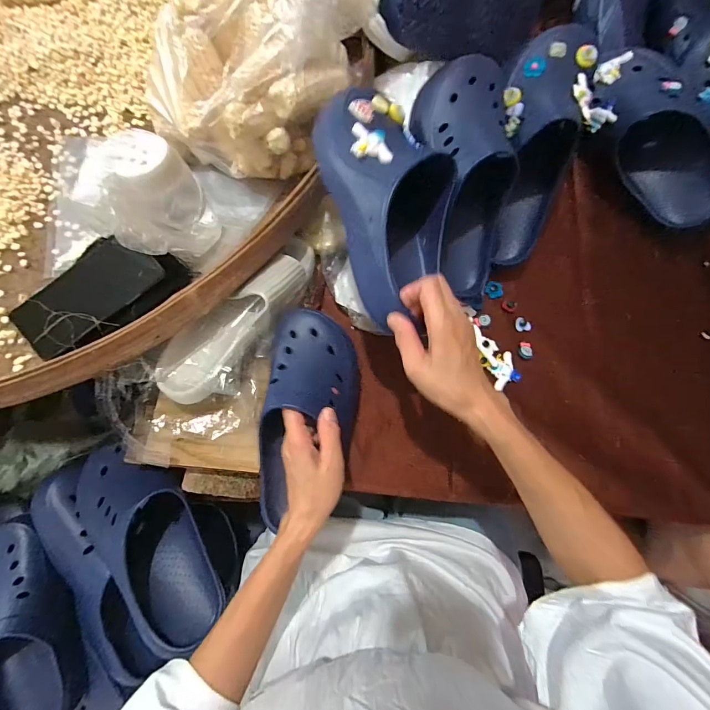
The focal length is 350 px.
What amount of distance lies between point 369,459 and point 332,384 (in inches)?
4.72

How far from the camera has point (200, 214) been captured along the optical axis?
44.0 centimetres

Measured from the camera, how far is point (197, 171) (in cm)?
53.9

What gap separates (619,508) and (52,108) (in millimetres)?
1005

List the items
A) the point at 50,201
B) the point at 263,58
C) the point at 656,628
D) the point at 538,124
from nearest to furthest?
the point at 656,628, the point at 263,58, the point at 538,124, the point at 50,201

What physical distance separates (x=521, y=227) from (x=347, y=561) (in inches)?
20.52

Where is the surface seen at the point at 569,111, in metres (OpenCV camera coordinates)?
(0.261, -0.297, 0.431)

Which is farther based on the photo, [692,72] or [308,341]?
[692,72]

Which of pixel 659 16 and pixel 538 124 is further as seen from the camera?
pixel 659 16

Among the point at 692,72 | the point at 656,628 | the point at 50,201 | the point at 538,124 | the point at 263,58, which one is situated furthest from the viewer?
the point at 692,72

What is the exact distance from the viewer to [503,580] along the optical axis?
1.669 feet

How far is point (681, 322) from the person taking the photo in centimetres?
53.7

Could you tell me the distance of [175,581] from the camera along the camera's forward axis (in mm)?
445

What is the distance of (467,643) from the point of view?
0.411m

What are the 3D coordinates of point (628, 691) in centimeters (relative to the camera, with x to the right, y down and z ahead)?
(18.8, 23.1, 24.3)

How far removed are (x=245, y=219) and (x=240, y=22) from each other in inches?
8.41

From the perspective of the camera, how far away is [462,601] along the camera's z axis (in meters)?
0.455

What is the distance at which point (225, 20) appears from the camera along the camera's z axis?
15.81 inches

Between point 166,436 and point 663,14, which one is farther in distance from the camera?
point 663,14

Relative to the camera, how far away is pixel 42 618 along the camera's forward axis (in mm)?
468

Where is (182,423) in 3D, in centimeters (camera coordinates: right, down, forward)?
(-20.8, 8.2, 42.7)

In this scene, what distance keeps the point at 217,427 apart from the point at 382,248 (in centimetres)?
28.4

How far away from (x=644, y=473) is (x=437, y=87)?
0.554 metres
